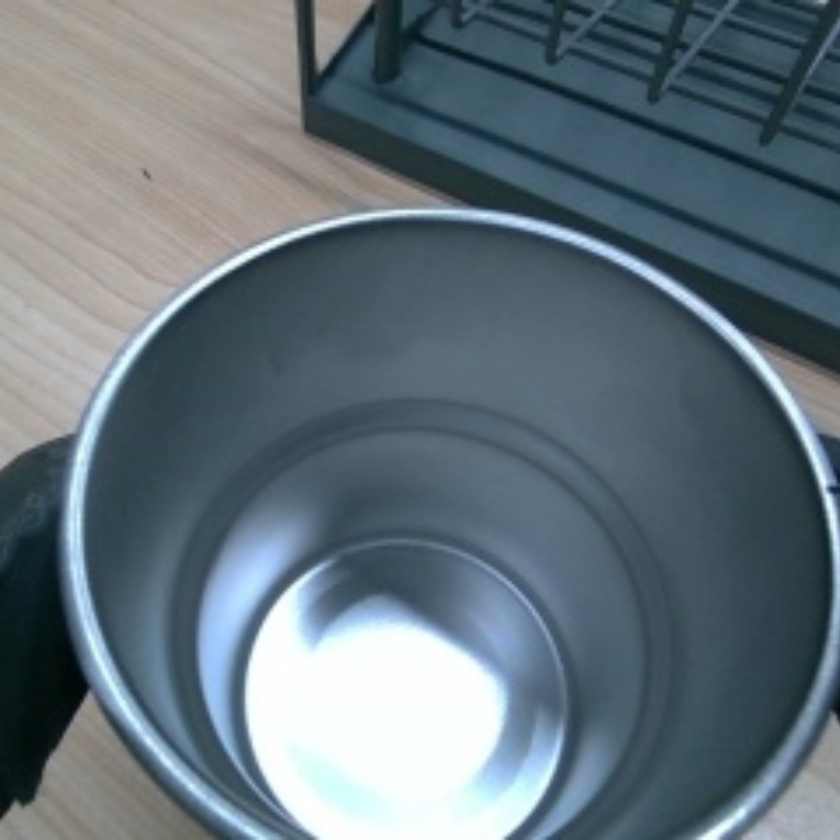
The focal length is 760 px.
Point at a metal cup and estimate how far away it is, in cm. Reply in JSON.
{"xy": [456, 547], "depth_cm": 12.8}
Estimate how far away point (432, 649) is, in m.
0.126
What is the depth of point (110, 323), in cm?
19.8
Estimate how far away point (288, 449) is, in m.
0.104
